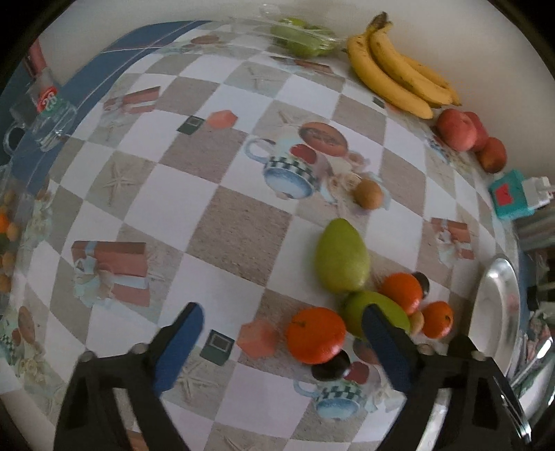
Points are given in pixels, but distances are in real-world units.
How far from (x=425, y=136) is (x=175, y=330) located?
348 millimetres

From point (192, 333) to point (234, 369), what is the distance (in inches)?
2.60

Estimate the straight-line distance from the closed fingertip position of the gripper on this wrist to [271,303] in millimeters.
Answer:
22

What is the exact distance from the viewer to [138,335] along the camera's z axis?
12.6 centimetres

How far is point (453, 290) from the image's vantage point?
0.18m

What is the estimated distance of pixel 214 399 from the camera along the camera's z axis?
125mm

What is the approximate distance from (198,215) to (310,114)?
0.507 feet

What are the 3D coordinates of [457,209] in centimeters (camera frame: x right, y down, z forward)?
(23.0, -4.6, 20.6)

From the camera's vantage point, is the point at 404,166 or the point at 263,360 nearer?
the point at 263,360

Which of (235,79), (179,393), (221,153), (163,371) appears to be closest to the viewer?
(163,371)

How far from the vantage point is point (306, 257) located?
0.530 ft

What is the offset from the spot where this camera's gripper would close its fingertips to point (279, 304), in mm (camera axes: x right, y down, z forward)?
(-1, 9, 20)

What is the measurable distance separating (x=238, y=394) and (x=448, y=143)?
0.41 metres

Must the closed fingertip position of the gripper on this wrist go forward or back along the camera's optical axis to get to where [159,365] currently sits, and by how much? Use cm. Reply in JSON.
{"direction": "back", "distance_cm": 7.0}

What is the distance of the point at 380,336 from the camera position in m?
0.08

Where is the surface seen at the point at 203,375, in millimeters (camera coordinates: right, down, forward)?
(-58, 97, 129)

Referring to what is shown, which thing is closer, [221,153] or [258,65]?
[221,153]

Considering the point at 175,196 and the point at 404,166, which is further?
the point at 404,166

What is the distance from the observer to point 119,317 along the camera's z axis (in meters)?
0.13

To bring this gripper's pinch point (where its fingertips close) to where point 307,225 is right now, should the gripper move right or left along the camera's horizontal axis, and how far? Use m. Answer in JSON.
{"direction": "right", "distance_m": 0.021}

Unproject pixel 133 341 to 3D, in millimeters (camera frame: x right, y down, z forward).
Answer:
(-116, 76, 124)

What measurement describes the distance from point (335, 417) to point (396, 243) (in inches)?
6.61

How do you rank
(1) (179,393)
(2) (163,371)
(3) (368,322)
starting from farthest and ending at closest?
(1) (179,393) → (3) (368,322) → (2) (163,371)

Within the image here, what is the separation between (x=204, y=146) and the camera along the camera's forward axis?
168 mm

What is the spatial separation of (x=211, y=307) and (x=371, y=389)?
0.508 ft

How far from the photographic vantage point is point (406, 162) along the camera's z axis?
202mm

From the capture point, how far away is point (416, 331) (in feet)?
0.47
